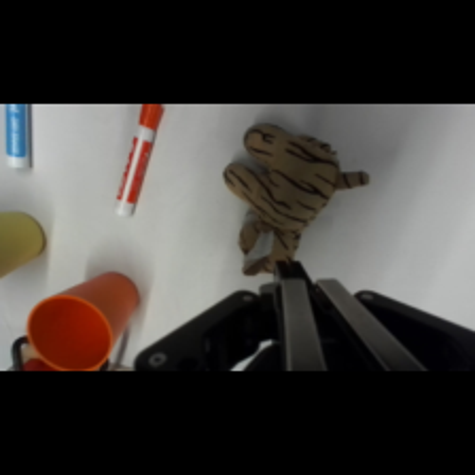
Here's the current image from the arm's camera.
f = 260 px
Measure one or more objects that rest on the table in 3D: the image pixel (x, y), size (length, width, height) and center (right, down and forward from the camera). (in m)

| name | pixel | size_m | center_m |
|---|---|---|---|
| striped tiger plush toy | [302, 177] | [0.129, 0.096, 0.065] | [0.031, -0.036, 0.242] |
| red marker | [132, 183] | [0.116, 0.020, 0.016] | [-0.100, -0.077, 0.264] |
| orange cup | [79, 327] | [0.080, 0.079, 0.077] | [-0.150, 0.084, 0.272] |

